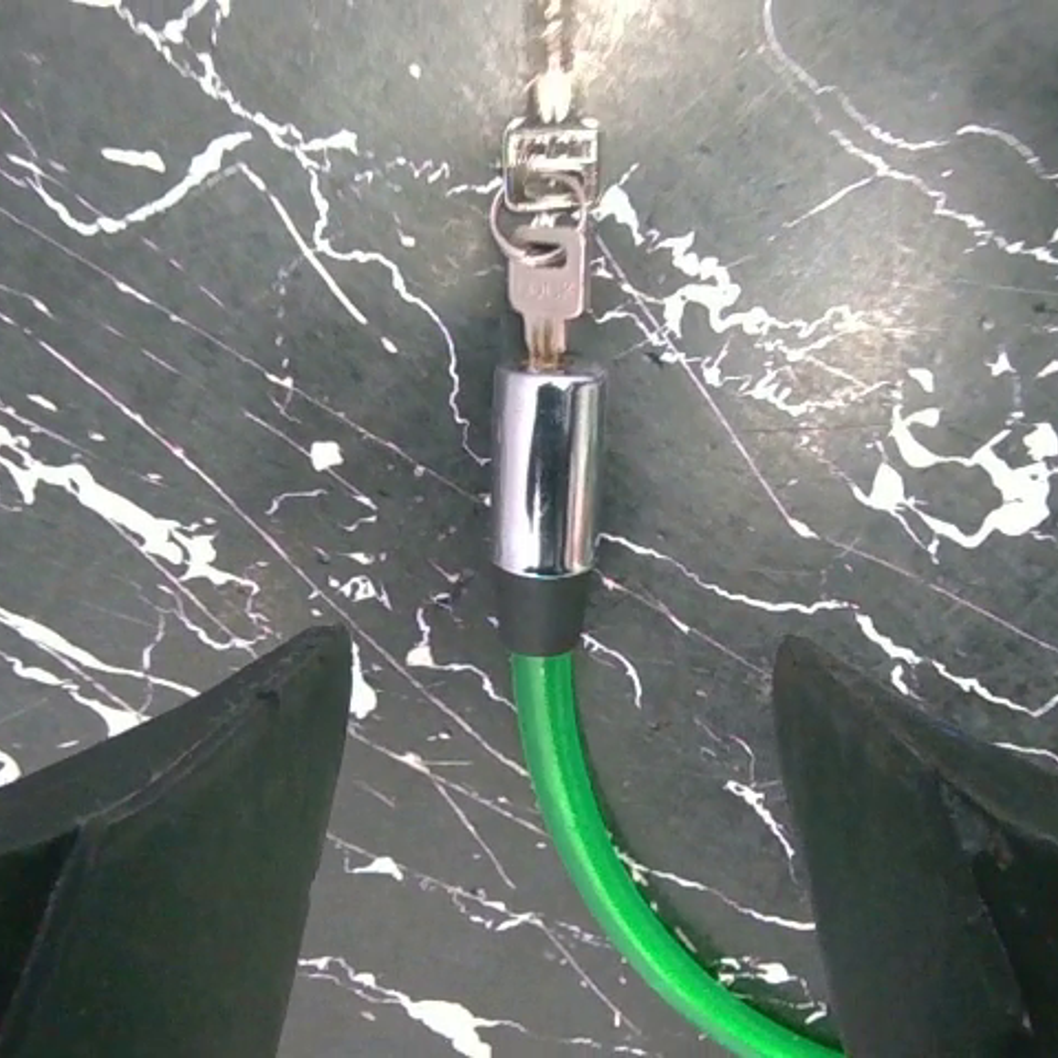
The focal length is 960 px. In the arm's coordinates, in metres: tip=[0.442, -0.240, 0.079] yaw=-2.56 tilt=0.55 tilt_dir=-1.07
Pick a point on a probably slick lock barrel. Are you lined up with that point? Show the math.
Probably slick lock barrel: pixel (545, 430)
Going straight down, the gripper lands at: (548, 561)
Offset right in the picture ~ 0.000 m
Offset up in the picture ~ 0.027 m
Picture right, in the arm's axes = (cos(yaw), sin(yaw)) = (cos(-2.56), sin(-2.56)) = (-0.836, -0.549)
Picture up, in the arm's axes = (-sin(yaw), cos(yaw)) = (0.549, -0.836)
Move = offset right * picture right + offset up * picture up = 0.000 * (-0.836, -0.549) + 0.027 * (0.549, -0.836) = (0.015, -0.023) m
Goal = tip + move = (0.442, -0.240) + (0.015, -0.023) = (0.457, -0.263) m
Length of the move = sqrt(0.015**2 + (-0.023)**2) = 0.027 m
Lined up (within 0.02 m)? 0.027 >= 0.02, so no
